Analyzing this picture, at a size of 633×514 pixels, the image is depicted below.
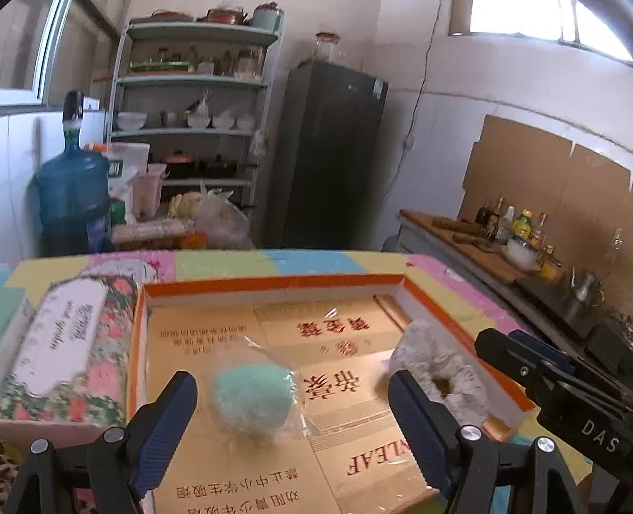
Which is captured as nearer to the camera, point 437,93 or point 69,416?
point 69,416

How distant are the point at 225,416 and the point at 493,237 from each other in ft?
4.641

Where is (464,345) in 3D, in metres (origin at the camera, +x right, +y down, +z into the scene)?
(0.155, 0.086, 0.260)

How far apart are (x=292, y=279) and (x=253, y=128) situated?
174.0 centimetres

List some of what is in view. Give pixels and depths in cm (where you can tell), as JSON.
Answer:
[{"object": "blue water jug", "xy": [71, 198]}, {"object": "orange-rimmed cardboard tray", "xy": [271, 284], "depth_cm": 28.0}, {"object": "floral tissue pack", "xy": [66, 351], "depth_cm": 10.9}, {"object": "clear plastic bag", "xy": [250, 402]}]

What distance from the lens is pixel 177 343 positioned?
0.211m

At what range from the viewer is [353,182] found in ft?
6.425

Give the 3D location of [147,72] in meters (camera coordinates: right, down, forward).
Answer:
(-0.968, -1.172, 1.266)

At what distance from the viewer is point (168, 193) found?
1683mm

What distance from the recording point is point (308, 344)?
246 millimetres

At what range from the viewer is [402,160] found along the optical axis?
1.912 m

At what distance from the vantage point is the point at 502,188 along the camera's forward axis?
123.8cm

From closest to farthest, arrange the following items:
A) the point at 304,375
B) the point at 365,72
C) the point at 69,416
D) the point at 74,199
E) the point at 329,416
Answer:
the point at 69,416
the point at 329,416
the point at 304,375
the point at 74,199
the point at 365,72

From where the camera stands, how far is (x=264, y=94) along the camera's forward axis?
5.455 ft

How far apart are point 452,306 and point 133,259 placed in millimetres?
439

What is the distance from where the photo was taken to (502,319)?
37.4 cm

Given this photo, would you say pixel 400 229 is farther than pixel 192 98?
No

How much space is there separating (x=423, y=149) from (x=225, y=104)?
1378mm
